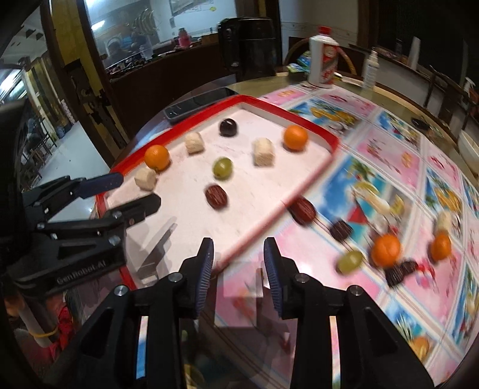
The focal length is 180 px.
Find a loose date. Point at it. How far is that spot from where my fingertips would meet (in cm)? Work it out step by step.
Where the fingertips would meet: at (239, 247), depth ≈ 12.9 cm
Loose date: at (303, 211), depth ≈ 17.3 cm
Ahead = object depth - fingertip depth = 17.3 - 12.9 = 4.4 cm
Right of the fingertips ≈ 6.4 cm
Down from the fingertips ≈ -2.2 cm
Straight-line distance = sqrt(ahead^2 + right^2 + down^2) = sqrt(4.4^2 + 6.4^2 + (-2.2)^2) = 8.1 cm
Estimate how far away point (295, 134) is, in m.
0.22
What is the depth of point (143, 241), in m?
0.18
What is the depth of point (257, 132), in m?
0.27
